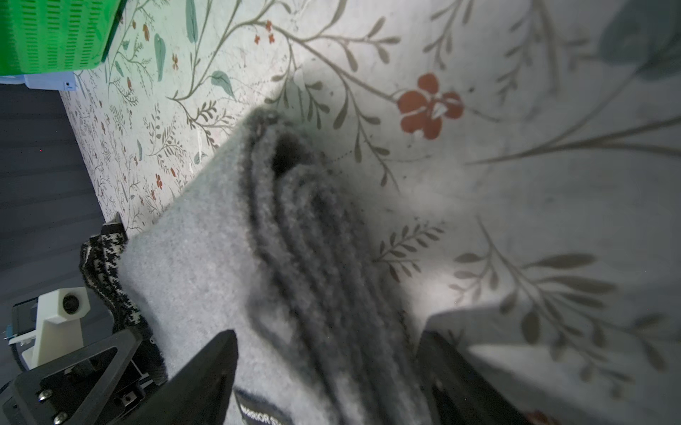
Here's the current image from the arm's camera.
(1) What depth would a depth sensor at the camera report for the spot at (478, 188)? Answer in cm. Leave out the unit.
Solution: 7.5
(2) At what distance from the camera does the spot at (605, 298) appear? Answer in cm. Leave out the unit.
Solution: 6.3
(3) At what distance from the camera does the spot at (347, 45) appear? Answer in cm. Leave out the unit.
Solution: 9.1
(4) The spot at (432, 249) is how far from the spot at (478, 188)? Answer in cm. Leave out the unit.
Solution: 2.6
